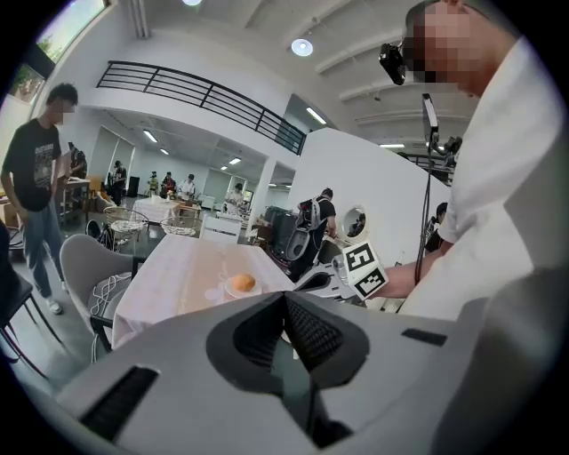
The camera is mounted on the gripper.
Q1. Of the food at (x=243, y=283) and the point at (x=311, y=275), which one is farther from the camera?
A1. the food at (x=243, y=283)

Q2. Kindly provide the distance between the point at (x=236, y=123) and the food at (x=243, y=283).
A2. 3.61 m

Q3. Let me know the depth of the point at (x=268, y=111).
A3. 3.00 m

Q4. Guess how far the point at (x=358, y=129) is from the lens.
A4. 4.86 m

Q5. What's the depth to the point at (x=361, y=132)?
A5. 5.01 m

Q6. Distance from the point at (x=361, y=132) to the point at (x=358, y=129)?
A6. 0.27 m

Q7. Can you tell how far the point at (x=276, y=275) is from the camera?
A7. 0.74 m

